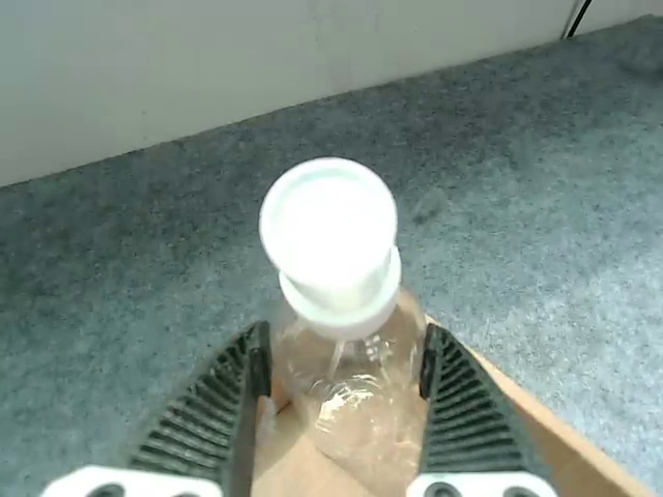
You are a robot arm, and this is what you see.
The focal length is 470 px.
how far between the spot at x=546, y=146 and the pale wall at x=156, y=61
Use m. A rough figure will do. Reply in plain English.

Around 0.23 m.

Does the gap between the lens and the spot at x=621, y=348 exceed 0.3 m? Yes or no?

no

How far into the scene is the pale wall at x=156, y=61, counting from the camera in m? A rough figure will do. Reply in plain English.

The depth is 0.26 m.

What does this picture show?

A gripper with black ribbed fingers is around a clear bottle with a white cap, above a brown cardboard-like surface, with grey carpet and a pale wall behind.

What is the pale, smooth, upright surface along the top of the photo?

A wall

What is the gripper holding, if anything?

A clear, white-capped bottle

